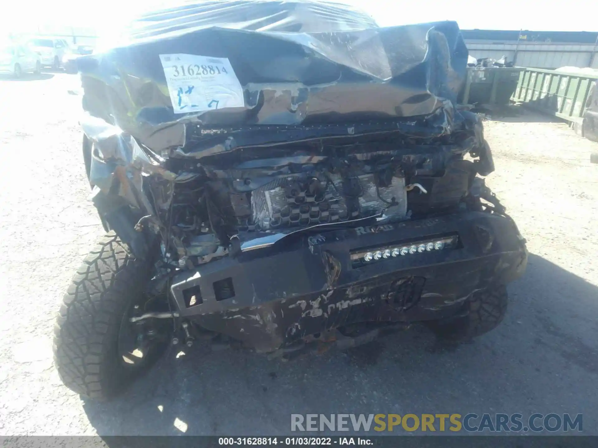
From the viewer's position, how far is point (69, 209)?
17.1 ft

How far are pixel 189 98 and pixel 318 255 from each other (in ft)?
3.47

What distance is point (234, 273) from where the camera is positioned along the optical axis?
2.07m

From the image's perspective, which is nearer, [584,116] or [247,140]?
[247,140]

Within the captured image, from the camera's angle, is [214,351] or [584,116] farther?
[584,116]

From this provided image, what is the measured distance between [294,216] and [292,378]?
3.68ft

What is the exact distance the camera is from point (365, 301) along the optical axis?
2.34 meters

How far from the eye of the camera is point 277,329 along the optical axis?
85.6 inches

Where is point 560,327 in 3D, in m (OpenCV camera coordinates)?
(2.01, 0.80, 3.29)

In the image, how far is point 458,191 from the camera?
275 centimetres

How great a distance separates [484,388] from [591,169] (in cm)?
614

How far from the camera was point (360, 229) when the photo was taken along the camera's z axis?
91.9 inches

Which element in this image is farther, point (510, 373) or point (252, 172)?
point (510, 373)

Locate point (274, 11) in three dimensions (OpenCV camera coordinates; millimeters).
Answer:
(-182, -1557, 3143)

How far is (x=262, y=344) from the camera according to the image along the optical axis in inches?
88.2

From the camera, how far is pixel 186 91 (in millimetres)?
2248

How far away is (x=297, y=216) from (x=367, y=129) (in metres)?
0.67

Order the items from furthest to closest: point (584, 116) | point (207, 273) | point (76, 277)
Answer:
point (584, 116) → point (76, 277) → point (207, 273)

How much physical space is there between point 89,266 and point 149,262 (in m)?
0.34

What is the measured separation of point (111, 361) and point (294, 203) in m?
1.40

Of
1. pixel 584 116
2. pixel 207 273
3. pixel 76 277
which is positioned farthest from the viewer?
pixel 584 116

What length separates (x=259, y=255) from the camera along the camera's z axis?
83.9 inches

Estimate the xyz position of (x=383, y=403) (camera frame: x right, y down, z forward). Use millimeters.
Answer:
(516, 1091, 2602)
